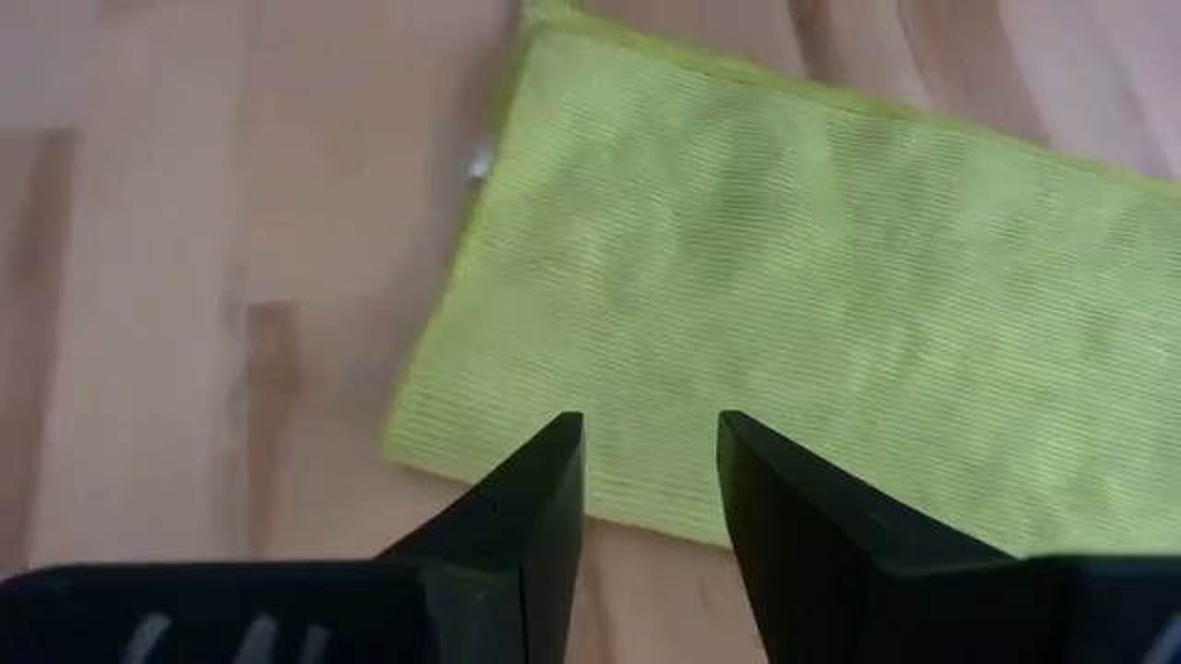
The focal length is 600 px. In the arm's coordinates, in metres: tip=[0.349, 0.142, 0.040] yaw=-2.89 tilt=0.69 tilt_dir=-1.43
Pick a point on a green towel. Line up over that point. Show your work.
Green towel: pixel (772, 248)
Spot straight below the gripper: (620, 465)
Gap right in the image ~ 0.047 m
Gap up in the image ~ 0.064 m
Image right, in the arm's axes = (cos(yaw), sin(yaw)) = (cos(-2.89), sin(-2.89)) = (-0.969, -0.249)
Image up, in the arm's axes = (-sin(yaw), cos(yaw)) = (0.249, -0.969)
Move = gap right * image right + gap up * image up = 0.047 * (-0.969, -0.249) + 0.064 * (0.249, -0.969) = (-0.030, -0.074) m
Goal = tip + move = (0.349, 0.142) + (-0.030, -0.074) = (0.319, 0.068) m
Length of the move = sqrt((-0.030)**2 + (-0.074)**2) = 0.080 m
Lined up before the move (within 0.02 m)? 0.080 >= 0.02, so no
